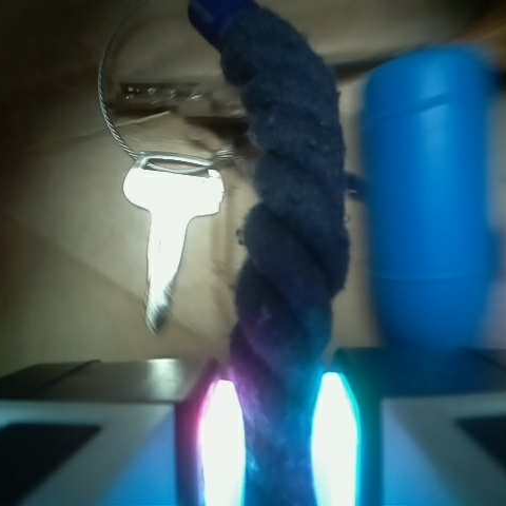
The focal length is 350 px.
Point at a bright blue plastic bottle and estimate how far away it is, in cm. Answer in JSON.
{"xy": [429, 199], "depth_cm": 9.2}
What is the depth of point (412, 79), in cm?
9.3
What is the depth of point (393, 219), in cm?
9.6
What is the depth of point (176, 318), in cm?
11.4
